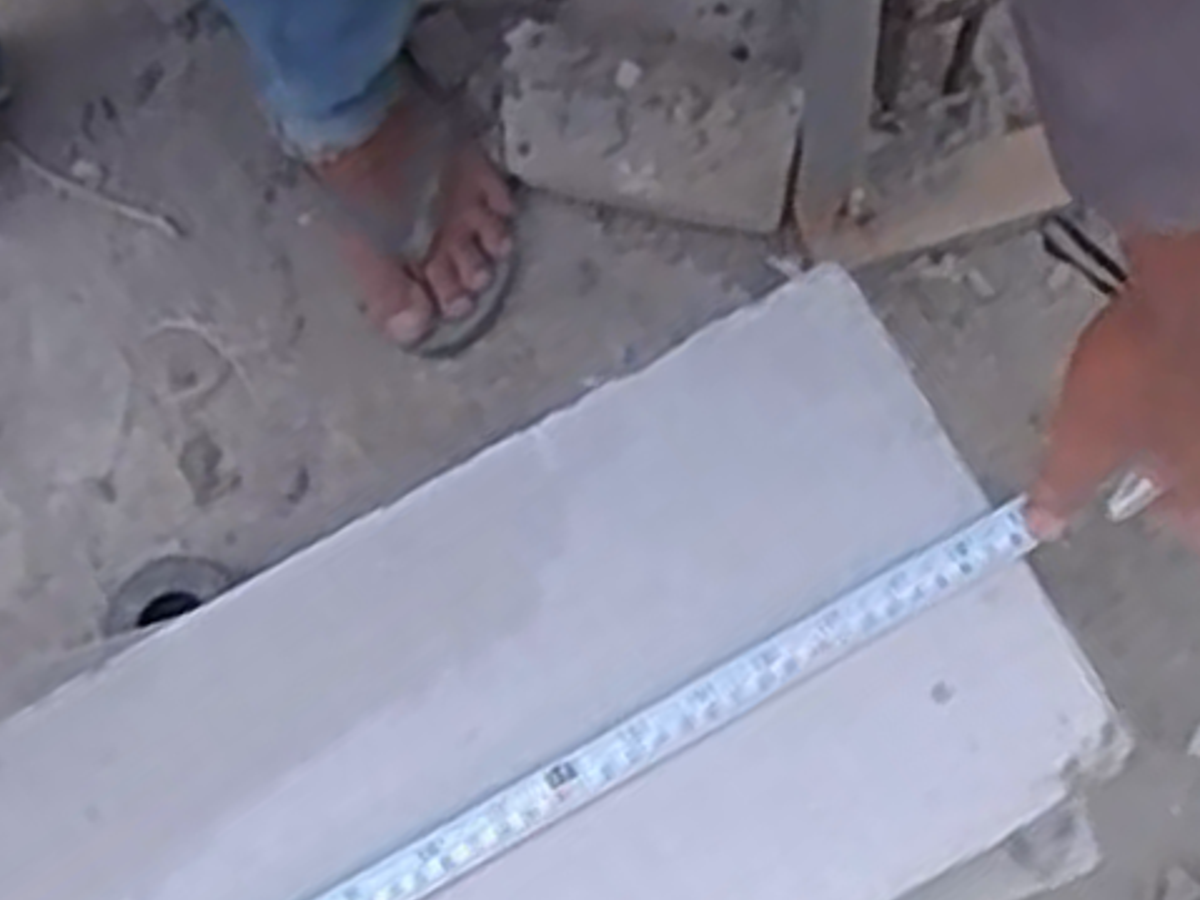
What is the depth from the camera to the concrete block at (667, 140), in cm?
115.5
